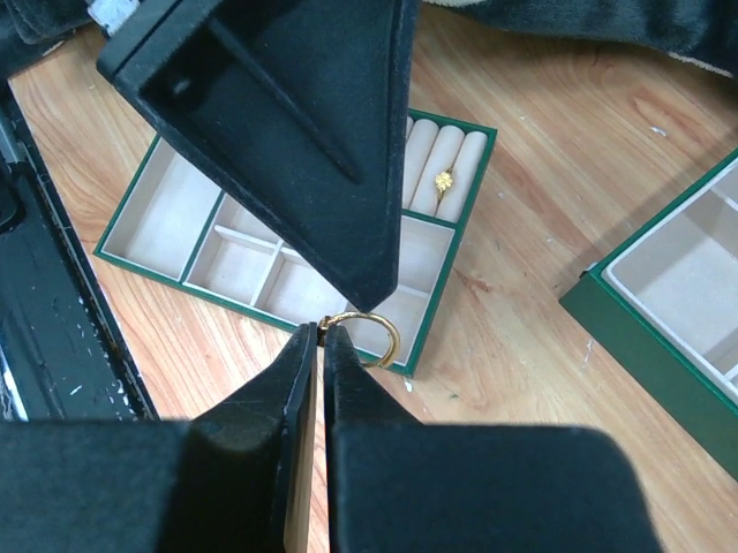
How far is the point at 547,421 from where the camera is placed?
0.887ft

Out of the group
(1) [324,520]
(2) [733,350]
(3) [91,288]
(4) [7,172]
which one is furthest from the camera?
(4) [7,172]

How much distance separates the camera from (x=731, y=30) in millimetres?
266

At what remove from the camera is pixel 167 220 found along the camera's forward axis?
330 mm

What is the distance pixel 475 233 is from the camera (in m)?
0.306

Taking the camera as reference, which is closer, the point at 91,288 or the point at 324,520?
the point at 324,520

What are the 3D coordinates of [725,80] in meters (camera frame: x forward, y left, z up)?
(0.314, -0.220, 0.122)

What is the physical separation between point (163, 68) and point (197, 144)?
0.054 feet

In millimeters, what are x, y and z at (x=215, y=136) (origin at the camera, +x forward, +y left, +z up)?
(112, 35, 32)

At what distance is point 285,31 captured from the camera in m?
0.108

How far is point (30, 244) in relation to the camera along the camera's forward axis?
344 mm

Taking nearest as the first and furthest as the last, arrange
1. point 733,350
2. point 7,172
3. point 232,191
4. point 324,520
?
1. point 324,520
2. point 232,191
3. point 733,350
4. point 7,172

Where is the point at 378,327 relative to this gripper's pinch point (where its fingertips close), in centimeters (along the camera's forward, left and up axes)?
(14.3, -1.9, -1.1)

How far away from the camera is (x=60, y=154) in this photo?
1.197 ft

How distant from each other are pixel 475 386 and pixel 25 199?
0.346m

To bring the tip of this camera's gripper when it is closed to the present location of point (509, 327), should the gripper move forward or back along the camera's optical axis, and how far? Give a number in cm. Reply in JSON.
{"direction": "forward", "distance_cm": 13.9}

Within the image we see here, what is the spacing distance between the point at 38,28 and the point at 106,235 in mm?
152

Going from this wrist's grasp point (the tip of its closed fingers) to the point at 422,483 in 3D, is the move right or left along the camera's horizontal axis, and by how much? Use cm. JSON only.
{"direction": "right", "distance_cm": 1.7}

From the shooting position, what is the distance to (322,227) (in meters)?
0.126

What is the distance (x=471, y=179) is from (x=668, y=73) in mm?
151

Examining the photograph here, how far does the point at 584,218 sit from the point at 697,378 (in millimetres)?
116

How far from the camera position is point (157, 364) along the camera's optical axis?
0.305m

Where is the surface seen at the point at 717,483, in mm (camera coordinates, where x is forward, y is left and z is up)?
(253, -172, -102)

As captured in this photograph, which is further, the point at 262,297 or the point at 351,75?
the point at 262,297

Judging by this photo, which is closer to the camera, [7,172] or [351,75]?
[351,75]

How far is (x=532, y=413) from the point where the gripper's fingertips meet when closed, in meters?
0.170

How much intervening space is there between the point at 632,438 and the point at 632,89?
8.40 inches
